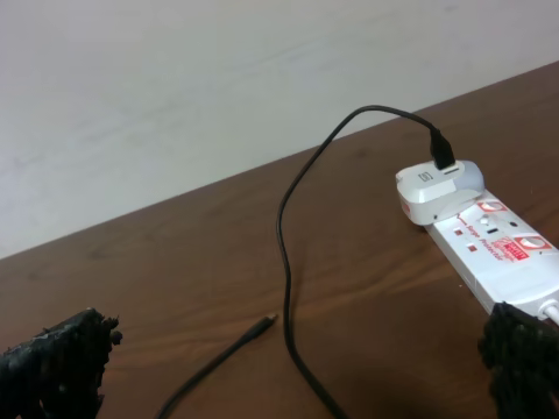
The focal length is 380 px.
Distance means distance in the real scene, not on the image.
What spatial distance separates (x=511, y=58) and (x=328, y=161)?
0.33 meters

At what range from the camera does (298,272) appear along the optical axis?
0.37m

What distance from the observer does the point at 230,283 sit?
0.40m

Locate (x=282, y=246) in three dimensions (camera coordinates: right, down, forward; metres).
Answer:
(0.004, 0.040, 0.416)

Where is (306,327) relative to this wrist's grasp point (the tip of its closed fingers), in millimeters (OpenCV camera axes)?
(21, 64, 219)

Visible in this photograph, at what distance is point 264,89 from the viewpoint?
1.888 ft

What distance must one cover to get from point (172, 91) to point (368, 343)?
1.506 feet

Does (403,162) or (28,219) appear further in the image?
(28,219)

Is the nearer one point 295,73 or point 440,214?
point 440,214

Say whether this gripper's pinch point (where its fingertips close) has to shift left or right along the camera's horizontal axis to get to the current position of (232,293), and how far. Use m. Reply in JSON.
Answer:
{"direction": "left", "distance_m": 0.050}

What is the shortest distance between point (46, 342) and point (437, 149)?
0.32 m

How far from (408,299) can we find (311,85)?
38.7cm

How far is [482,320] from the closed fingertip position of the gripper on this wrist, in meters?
0.22

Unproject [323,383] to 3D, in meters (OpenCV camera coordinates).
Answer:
(0.031, 0.123, 0.267)

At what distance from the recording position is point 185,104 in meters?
0.58

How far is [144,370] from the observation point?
13.56 inches

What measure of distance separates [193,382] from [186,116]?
40.4cm

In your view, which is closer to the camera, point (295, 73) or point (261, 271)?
point (261, 271)

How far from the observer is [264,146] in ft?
2.03

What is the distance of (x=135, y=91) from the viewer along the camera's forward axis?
1.851 feet

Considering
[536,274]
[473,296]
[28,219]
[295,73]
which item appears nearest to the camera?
[536,274]

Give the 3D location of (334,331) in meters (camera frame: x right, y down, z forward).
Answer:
(0.044, 0.097, 0.300)

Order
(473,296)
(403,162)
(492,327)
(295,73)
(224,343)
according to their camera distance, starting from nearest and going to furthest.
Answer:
(492,327) → (473,296) → (224,343) → (403,162) → (295,73)

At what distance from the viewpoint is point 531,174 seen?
36.4 cm

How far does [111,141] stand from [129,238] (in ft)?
0.51

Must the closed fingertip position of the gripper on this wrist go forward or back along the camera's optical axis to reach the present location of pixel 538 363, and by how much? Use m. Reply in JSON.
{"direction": "back", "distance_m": 0.020}

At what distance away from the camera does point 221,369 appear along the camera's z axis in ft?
1.02
